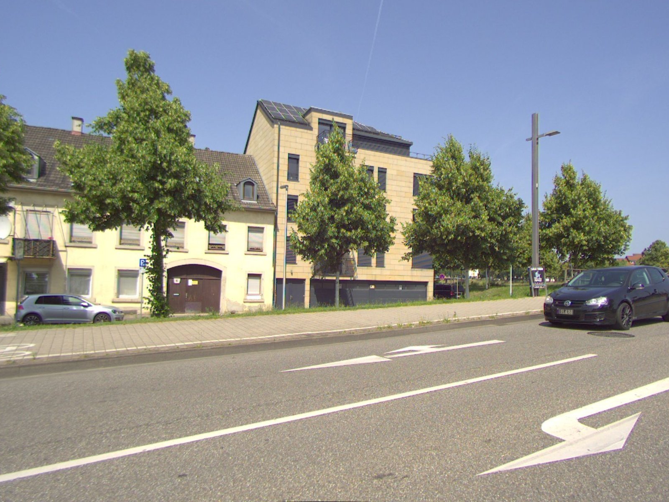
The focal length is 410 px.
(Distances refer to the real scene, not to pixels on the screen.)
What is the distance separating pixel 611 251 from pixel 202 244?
23.9 meters

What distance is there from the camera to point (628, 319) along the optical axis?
9.93 metres

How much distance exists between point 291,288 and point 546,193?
16.7 metres

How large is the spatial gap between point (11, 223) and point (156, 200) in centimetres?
1350

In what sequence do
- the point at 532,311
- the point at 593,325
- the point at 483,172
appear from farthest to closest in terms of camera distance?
the point at 483,172
the point at 532,311
the point at 593,325

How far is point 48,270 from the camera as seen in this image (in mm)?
21354

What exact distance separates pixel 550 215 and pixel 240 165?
20.8 metres

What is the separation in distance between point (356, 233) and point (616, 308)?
8.57 metres

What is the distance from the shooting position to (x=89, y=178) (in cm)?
1260

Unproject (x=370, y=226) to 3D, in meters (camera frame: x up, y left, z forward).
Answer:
(0.96, -1.44, 16.77)

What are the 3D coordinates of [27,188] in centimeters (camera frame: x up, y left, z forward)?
(309, 1587, 2103)

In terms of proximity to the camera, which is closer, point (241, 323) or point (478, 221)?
point (241, 323)

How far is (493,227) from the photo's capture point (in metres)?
19.6

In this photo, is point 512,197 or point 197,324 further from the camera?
point 512,197

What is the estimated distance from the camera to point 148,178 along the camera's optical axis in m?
13.2

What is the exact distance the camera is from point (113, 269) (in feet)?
74.4

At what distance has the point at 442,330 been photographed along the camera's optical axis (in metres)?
9.72

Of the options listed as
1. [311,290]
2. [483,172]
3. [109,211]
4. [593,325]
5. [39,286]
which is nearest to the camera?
[593,325]

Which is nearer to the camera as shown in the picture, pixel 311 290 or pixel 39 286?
pixel 39 286

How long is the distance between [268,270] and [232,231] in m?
3.30

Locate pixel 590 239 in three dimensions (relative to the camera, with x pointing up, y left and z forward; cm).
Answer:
(58, -1405, 2287)

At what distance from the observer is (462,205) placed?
18.8m

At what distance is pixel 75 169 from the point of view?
12949mm
